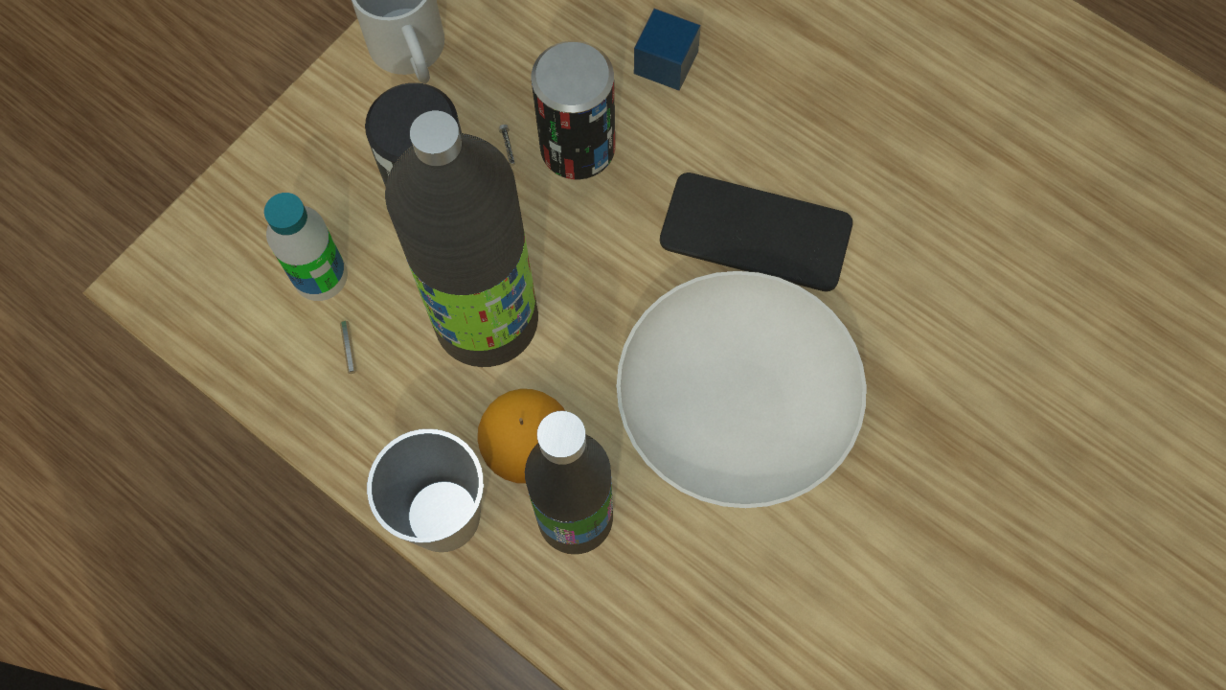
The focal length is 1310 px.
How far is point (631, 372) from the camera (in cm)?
104.2
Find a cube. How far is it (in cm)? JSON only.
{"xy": [667, 49], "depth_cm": 113.2}
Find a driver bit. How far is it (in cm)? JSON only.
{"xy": [348, 347], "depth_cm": 108.0}
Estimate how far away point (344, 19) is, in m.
2.17
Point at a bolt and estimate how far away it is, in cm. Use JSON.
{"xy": [505, 131], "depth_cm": 114.9}
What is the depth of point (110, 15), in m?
2.18
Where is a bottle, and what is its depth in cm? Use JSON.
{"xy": [305, 247], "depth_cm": 101.5}
